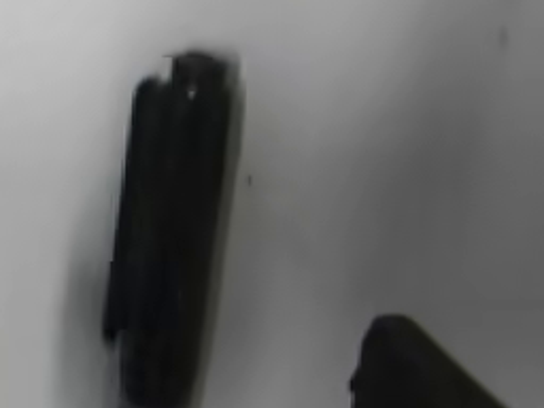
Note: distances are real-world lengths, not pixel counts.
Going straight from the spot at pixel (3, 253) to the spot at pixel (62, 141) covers 0.016 metres.
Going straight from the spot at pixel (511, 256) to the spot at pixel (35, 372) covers 0.061 metres.
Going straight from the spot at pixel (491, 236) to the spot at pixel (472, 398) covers 0.033 metres.
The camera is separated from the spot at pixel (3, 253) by 0.127 metres.
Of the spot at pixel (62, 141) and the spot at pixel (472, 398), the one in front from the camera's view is the spot at pixel (472, 398).
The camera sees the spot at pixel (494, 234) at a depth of 0.130 metres.
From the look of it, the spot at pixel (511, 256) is 0.131 metres from the camera.
